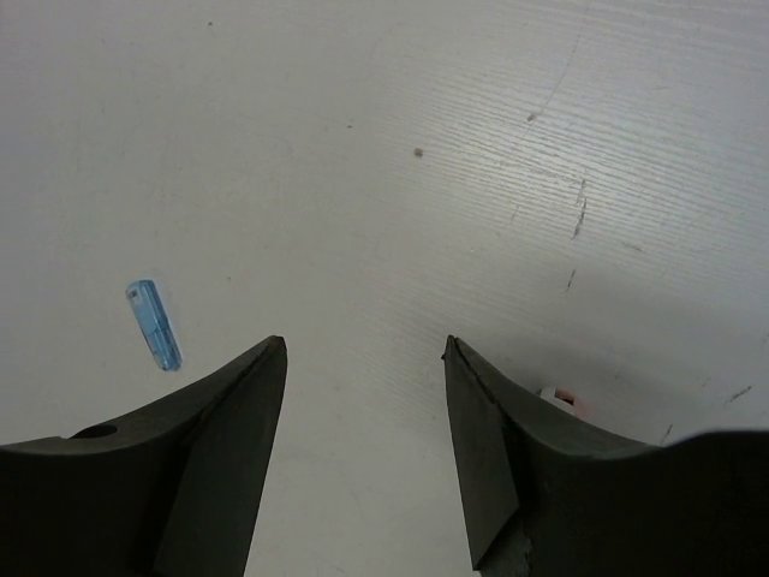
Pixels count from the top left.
How much more forward travel do the fingers need to be level with the translucent blue tube?
179 millimeters
Is the target, the translucent blue tube, left or right of where the fingers are?
left
